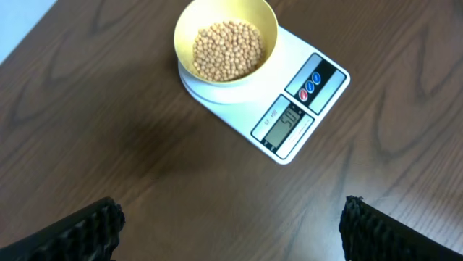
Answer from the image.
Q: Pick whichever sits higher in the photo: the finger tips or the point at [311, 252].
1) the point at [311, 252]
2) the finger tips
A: 2
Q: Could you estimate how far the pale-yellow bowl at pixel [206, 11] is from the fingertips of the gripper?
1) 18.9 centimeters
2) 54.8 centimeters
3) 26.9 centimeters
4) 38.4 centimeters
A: 3
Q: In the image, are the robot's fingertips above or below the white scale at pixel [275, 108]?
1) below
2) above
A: 1
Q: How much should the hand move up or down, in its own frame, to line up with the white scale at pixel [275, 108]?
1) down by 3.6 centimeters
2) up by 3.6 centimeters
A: 1
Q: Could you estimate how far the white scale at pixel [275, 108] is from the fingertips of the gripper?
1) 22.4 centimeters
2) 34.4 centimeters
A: 1
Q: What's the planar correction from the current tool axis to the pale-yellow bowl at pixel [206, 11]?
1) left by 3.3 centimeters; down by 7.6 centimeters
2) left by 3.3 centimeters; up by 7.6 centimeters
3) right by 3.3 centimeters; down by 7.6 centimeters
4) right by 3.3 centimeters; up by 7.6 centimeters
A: 2
